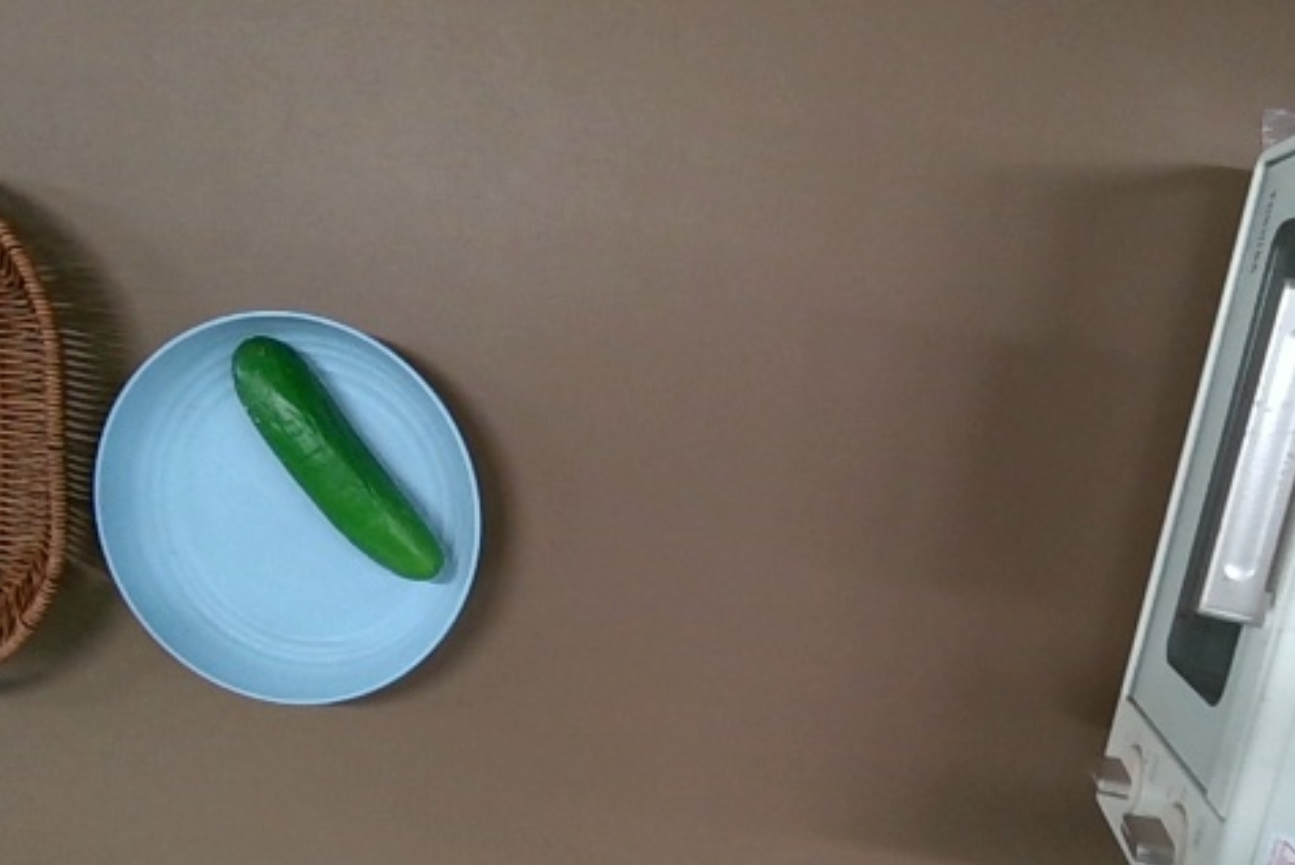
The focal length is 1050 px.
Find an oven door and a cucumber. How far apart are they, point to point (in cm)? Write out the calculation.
Oven door: at (1244, 457), depth ≈ 40.5 cm
Cucumber: at (336, 457), depth ≈ 57.3 cm
Gap in the image plane ≈ 42.5 cm
Depth gap = 57.3 − 40.5 = 16.8 cm
Total distance = √(gap in the image plane² + depth gap²) = √(42.5² + 16.8²) = 45.7 cm
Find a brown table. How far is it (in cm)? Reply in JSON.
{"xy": [786, 197], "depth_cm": 58.1}
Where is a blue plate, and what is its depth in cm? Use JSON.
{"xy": [214, 593], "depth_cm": 62.2}
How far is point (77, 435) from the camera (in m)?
0.606
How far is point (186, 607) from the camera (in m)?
0.618
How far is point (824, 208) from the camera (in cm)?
58.1
